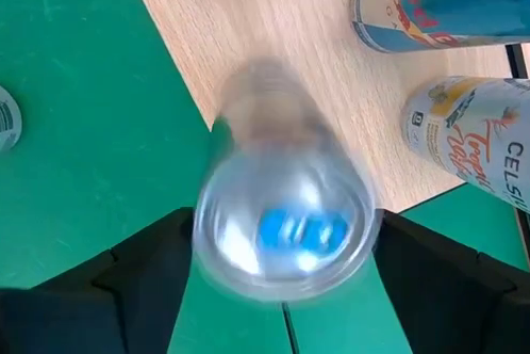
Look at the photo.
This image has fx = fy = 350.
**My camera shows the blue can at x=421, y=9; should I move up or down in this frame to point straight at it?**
up

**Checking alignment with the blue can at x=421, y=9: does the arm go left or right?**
right

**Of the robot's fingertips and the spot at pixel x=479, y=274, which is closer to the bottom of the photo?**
the spot at pixel x=479, y=274

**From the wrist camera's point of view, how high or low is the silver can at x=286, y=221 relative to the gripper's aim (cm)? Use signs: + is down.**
-1.3

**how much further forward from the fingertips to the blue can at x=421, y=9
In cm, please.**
5.9

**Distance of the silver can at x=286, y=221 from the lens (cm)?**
8.4

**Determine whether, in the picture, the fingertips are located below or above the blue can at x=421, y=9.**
below

